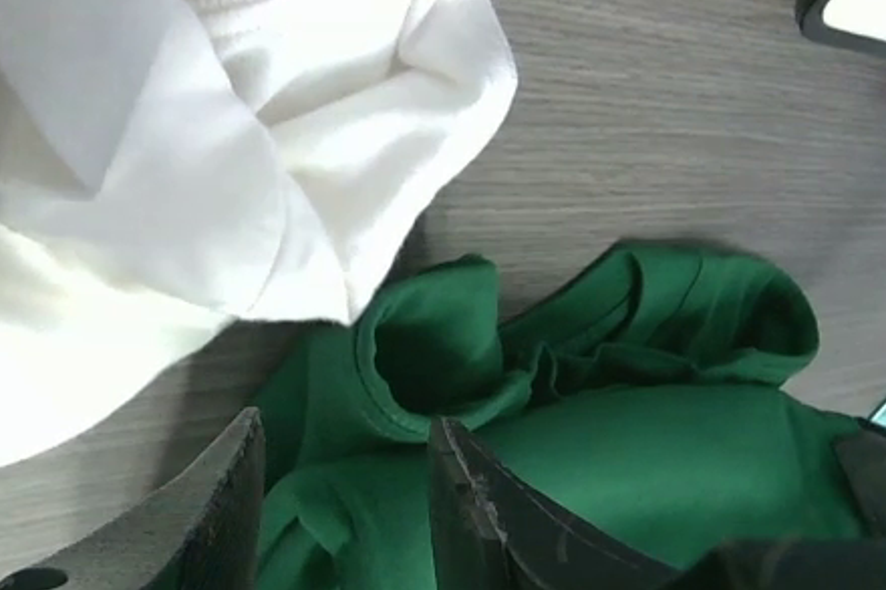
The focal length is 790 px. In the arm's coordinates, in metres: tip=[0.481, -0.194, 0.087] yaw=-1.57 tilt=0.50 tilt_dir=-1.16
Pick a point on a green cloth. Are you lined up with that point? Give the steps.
Green cloth: pixel (629, 395)
Going straight down, the gripper lands at: (287, 327)
Offset right in the picture ≈ 0.119 m
Offset up in the picture ≈ -0.074 m
Picture right, in the arm's axes = (cos(yaw), sin(yaw)) = (cos(-1.57), sin(-1.57)) = (0.001, -1.000)
Picture up, in the arm's axes = (-sin(yaw), cos(yaw)) = (1.000, 0.001)
Move = offset right * picture right + offset up * picture up = 0.119 * (0.001, -1.000) + (-0.074) * (1.000, 0.001) = (-0.074, -0.119) m
New position = tip + move = (0.481, -0.194) + (-0.074, -0.119) = (0.407, -0.313) m
Distance to move = sqrt((-0.074)^2 + (-0.119)^2) = 0.140 m
Lined up (within 0.02 m)? 0.140 >= 0.02, so no
